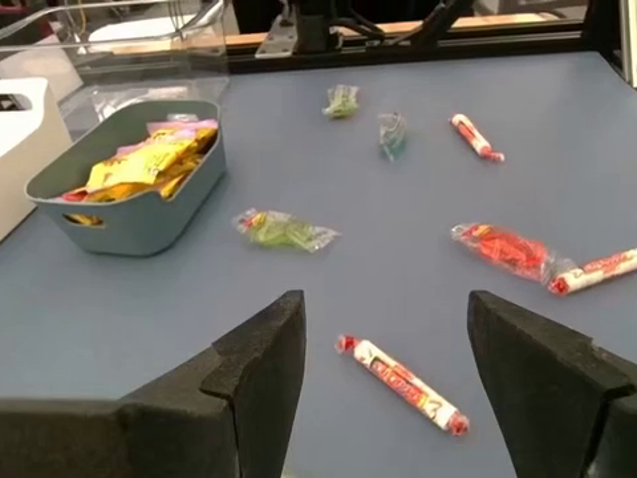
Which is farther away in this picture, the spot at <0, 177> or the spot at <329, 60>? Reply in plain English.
The spot at <329, 60> is further away.
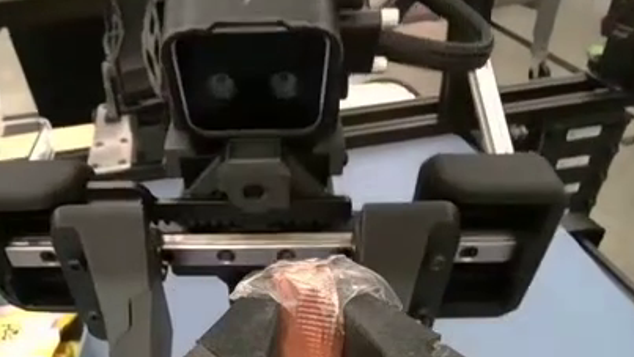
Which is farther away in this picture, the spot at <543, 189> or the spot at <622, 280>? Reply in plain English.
The spot at <622, 280> is further away.
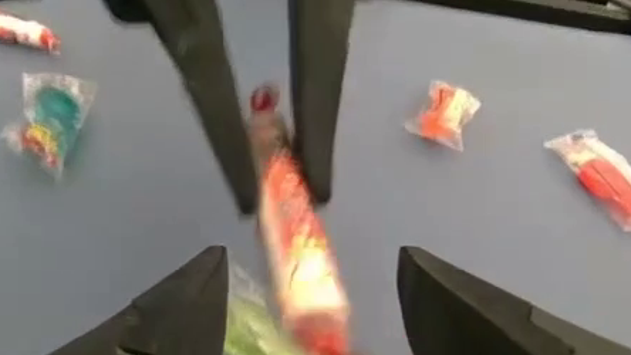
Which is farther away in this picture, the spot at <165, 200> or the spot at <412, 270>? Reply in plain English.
The spot at <165, 200> is further away.
